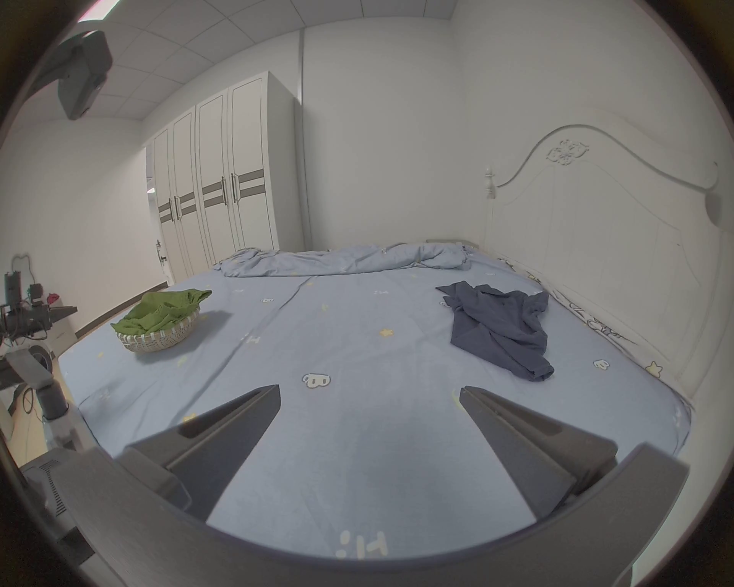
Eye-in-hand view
Range to pixel (483, 241)? Report lengths in centimeters.
=> 124
What is the distance between the camera and pixel (197, 227)? Report lengths in centimeters.
=> 144
What is the depth value of pixel (527, 371)? Report lengths in centimeters.
=> 28
What's the range from the camera to pixel (338, 130)? Report lengths in centimeters.
=> 149
Based on this photo, what's the distance between pixel (475, 242) and pixel (527, 371)? Report lengths in centimeters.
=> 161
Camera-to-pixel (338, 208) range? Report lengths in centimeters.
=> 178
If I'm looking through this camera, how far away is pixel (475, 242)? Report lengths in centimeters.
=> 161
